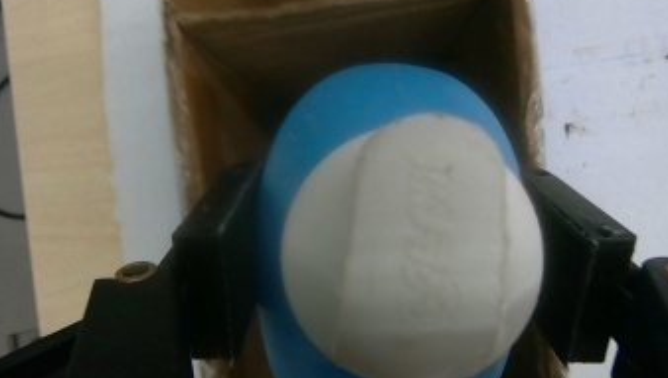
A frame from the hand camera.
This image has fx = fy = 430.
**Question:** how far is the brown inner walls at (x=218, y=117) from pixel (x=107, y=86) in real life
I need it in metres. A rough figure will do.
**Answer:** My estimate is 0.20 m.

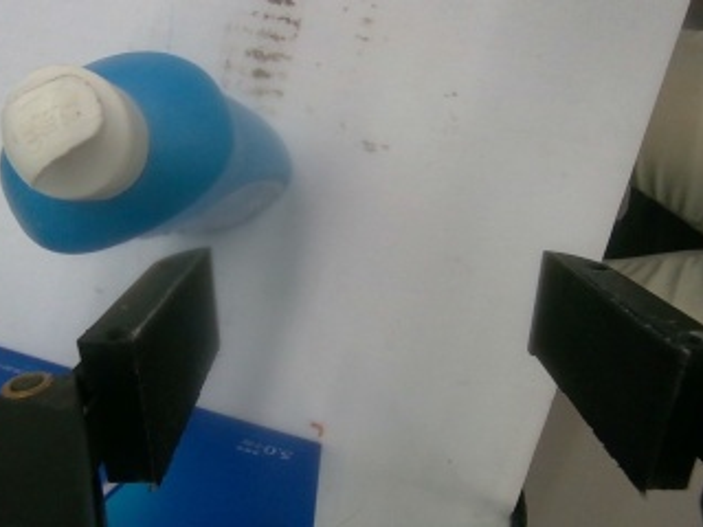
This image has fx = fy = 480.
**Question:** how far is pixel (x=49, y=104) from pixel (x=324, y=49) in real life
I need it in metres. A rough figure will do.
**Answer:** My estimate is 0.22 m.

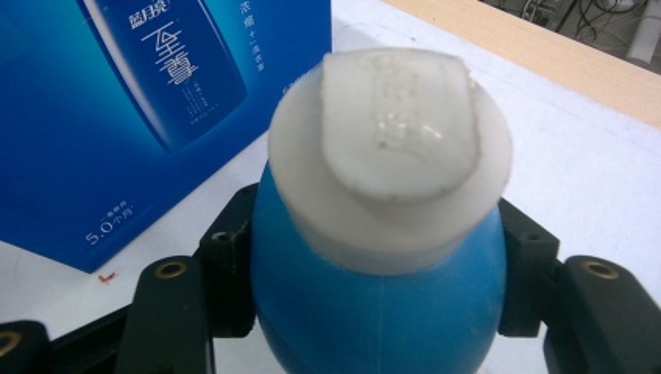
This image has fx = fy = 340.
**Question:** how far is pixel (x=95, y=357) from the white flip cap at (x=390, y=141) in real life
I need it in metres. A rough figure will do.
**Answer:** My estimate is 0.07 m.

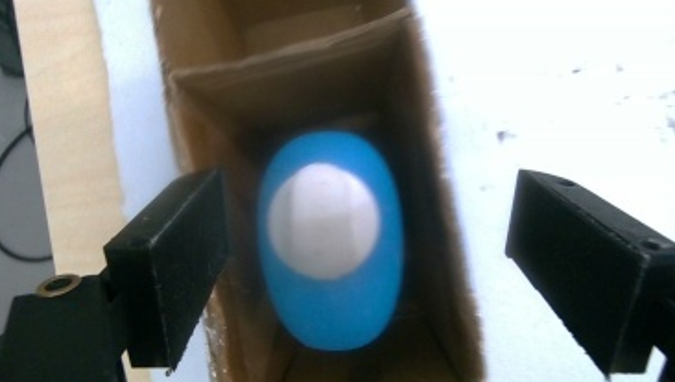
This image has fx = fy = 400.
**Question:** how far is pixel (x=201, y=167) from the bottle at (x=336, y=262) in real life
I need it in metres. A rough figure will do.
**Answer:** My estimate is 0.08 m.

